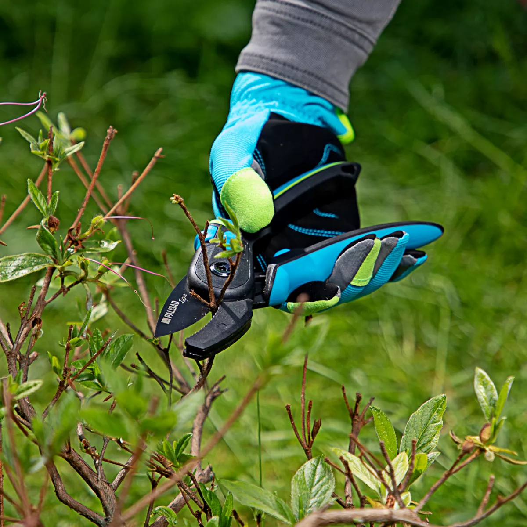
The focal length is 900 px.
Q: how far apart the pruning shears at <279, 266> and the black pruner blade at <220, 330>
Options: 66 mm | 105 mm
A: 105 mm
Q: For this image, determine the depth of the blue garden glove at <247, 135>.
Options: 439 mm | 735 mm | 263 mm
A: 735 mm
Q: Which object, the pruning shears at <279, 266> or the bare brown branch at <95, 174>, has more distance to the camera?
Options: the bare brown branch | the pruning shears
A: the pruning shears
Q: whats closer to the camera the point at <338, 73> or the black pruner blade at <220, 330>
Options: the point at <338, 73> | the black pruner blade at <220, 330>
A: the black pruner blade at <220, 330>
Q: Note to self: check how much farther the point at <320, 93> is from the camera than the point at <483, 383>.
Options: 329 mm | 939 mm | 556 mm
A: 329 mm
